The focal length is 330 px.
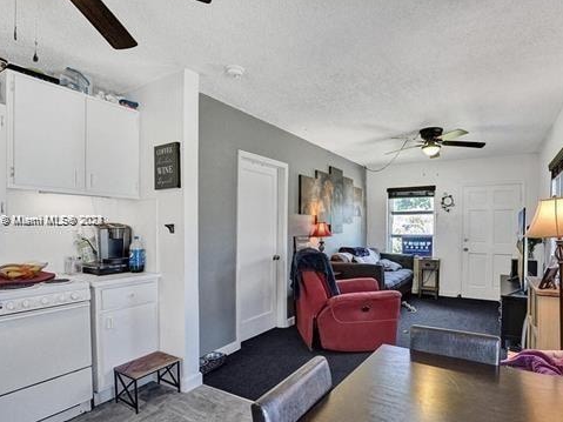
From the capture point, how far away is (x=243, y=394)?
8.44ft

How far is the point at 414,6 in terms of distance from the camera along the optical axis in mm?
1746

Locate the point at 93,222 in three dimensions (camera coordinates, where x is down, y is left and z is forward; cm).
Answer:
(11, 163, 312)

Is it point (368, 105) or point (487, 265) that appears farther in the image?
point (487, 265)

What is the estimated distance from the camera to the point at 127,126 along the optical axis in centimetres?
298

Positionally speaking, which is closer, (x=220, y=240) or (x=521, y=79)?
(x=521, y=79)

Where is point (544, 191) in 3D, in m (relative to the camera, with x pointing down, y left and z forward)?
(-0.27, -3.63, 4.22)

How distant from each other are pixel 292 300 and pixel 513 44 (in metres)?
3.45

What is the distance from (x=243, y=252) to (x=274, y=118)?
152 centimetres

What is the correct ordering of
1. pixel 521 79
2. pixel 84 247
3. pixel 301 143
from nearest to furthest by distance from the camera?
pixel 521 79 → pixel 84 247 → pixel 301 143

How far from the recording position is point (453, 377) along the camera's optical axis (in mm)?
1093

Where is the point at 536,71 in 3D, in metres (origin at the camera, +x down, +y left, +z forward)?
(-1.05, -1.91, 2.33)

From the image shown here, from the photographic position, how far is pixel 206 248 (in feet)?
10.4

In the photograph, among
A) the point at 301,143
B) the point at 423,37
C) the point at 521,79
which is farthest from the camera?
the point at 301,143

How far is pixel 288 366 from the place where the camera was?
9.97 ft

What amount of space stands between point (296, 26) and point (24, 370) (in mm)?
2647

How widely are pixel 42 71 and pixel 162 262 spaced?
1674 millimetres

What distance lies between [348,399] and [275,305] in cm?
326

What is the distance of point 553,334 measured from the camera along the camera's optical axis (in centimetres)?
212

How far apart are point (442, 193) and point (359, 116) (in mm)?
3043

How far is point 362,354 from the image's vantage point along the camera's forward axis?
3.23m

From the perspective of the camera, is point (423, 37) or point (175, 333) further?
point (175, 333)

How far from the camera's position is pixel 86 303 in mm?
2441
